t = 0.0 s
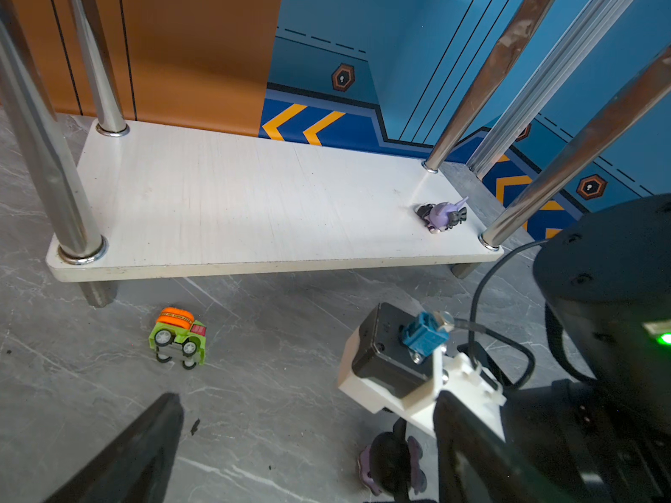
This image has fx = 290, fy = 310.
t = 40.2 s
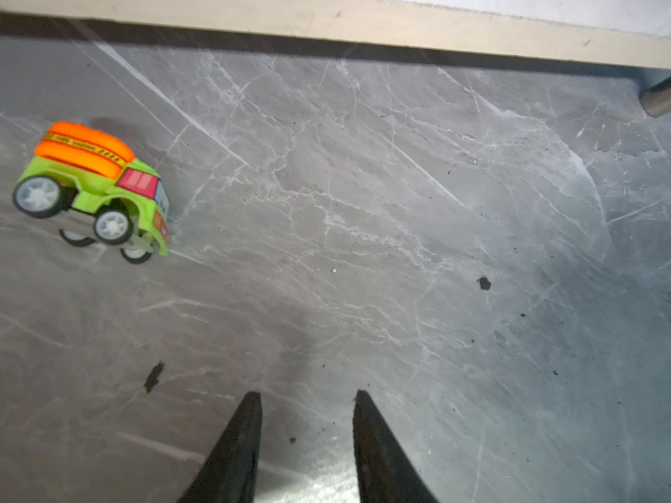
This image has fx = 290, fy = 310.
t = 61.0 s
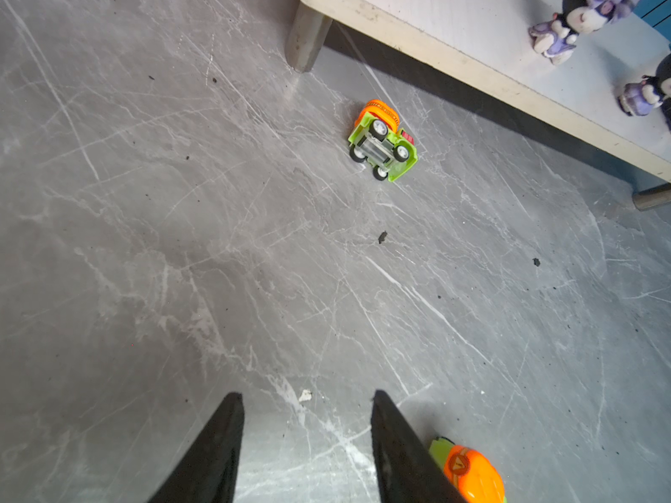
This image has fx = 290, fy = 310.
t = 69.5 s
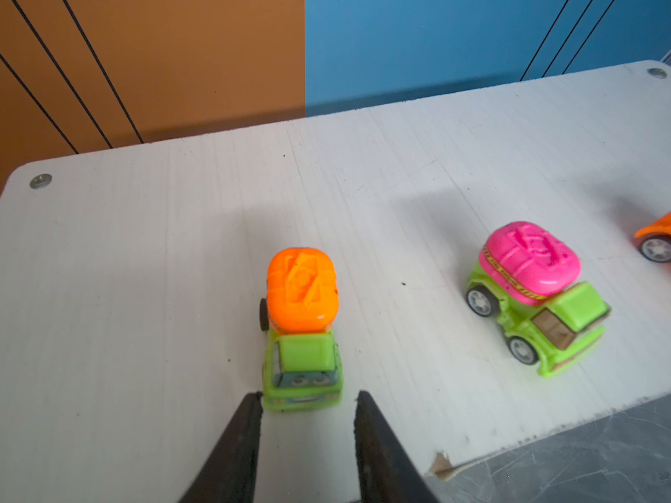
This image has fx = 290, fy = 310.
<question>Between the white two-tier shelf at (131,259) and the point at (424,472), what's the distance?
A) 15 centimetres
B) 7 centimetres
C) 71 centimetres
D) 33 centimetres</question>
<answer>A) 15 centimetres</answer>
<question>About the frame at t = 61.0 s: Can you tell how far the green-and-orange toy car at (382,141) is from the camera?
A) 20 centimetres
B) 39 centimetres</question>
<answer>A) 20 centimetres</answer>
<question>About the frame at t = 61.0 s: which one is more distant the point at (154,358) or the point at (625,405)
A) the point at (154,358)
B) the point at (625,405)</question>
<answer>B) the point at (625,405)</answer>
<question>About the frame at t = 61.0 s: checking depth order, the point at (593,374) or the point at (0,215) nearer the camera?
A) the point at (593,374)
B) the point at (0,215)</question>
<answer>B) the point at (0,215)</answer>
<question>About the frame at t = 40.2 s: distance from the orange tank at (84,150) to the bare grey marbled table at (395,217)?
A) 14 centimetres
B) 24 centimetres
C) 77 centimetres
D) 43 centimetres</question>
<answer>A) 14 centimetres</answer>
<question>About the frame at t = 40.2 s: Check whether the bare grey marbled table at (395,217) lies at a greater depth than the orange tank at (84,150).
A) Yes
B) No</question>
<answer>A) Yes</answer>
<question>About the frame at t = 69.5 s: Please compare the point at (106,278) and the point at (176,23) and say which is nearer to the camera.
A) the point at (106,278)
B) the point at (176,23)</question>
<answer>A) the point at (106,278)</answer>
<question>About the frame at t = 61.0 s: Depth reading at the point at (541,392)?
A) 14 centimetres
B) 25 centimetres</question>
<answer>B) 25 centimetres</answer>
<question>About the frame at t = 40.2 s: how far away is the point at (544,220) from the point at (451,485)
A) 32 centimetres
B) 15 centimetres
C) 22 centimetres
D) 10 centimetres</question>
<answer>B) 15 centimetres</answer>
